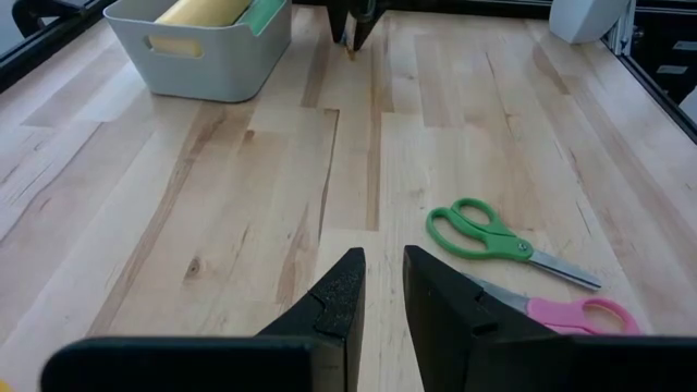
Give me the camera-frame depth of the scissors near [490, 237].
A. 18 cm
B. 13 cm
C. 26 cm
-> C. 26 cm
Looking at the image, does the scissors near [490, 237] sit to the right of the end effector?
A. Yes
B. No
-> A. Yes
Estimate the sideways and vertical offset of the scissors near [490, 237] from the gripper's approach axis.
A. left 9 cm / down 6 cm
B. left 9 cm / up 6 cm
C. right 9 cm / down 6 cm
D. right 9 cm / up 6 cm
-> C. right 9 cm / down 6 cm
